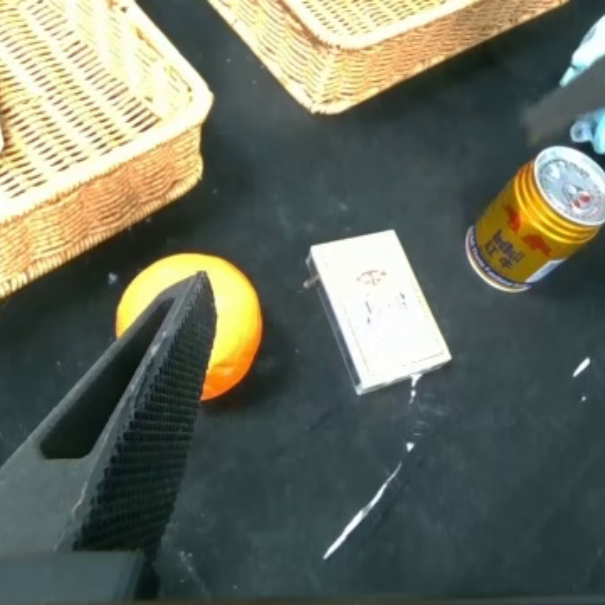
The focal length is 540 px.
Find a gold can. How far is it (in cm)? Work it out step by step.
Position in the image: (543, 217)
Edge pixels: (482, 277), (595, 164)
Apparent span = sqrt((595 - 482)^2 + (277 - 164)^2) = 160 px
True span ≈ 10.6 cm
Distance = focal length * true span / apparent span = 540 * 10.6 / 160 = 35.8 cm
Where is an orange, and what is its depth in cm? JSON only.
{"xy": [237, 338], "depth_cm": 26.3}
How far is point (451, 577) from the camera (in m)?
0.30
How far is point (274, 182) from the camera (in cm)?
37.9
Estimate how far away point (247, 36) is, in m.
0.42
